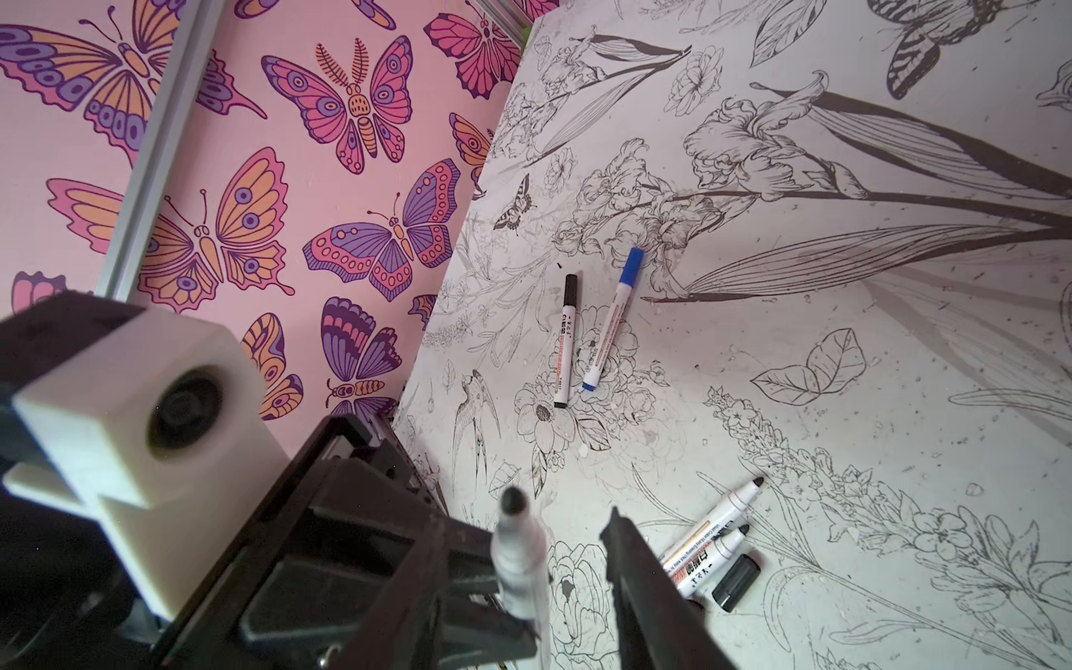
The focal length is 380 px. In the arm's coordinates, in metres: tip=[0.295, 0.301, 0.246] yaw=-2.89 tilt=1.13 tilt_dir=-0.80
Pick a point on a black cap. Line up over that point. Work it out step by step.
Black cap: at (742, 573)
Spot straight below the gripper: (521, 541)
Offset right in the image ≈ -0.029 m (measured in the arm's xy plane; from this camera angle, the point appears right of the landing spot)
Offset up in the image ≈ -0.030 m
Image right, in the arm's axes = (cos(yaw), sin(yaw)) = (cos(-2.89), sin(-2.89)) = (-0.969, -0.249)
Image up, in the arm's axes = (-sin(yaw), cos(yaw)) = (0.249, -0.969)
Move = offset right * image right + offset up * image up = -0.029 * (-0.969, -0.249) + (-0.030) * (0.249, -0.969) = (0.021, 0.036) m
Goal = tip + move = (0.295, 0.301) + (0.021, 0.036) = (0.316, 0.337) m
Length of the move = sqrt(0.021^2 + 0.036^2) = 0.042 m
Lined up before the move (within 0.02 m)? 0.042 >= 0.02, so no
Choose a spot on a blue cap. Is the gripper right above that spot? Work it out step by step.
Blue cap: at (631, 271)
Spot straight below the gripper: (521, 541)
Offset right in the image ≈ -0.073 m (measured in the arm's xy plane; from this camera angle, the point appears right of the landing spot)
Offset up in the image ≈ 0.202 m
Image right, in the arm's axes = (cos(yaw), sin(yaw)) = (cos(-2.89), sin(-2.89)) = (-0.969, -0.249)
Image up, in the arm's axes = (-sin(yaw), cos(yaw)) = (0.249, -0.969)
Move = offset right * image right + offset up * image up = -0.073 * (-0.969, -0.249) + 0.202 * (0.249, -0.969) = (0.121, -0.178) m
Goal = tip + move = (0.295, 0.301) + (0.121, -0.178) = (0.416, 0.123) m
Length of the move = sqrt(0.121^2 + (-0.178)^2) = 0.215 m
Lined up (within 0.02 m)? 0.215 >= 0.02, so no
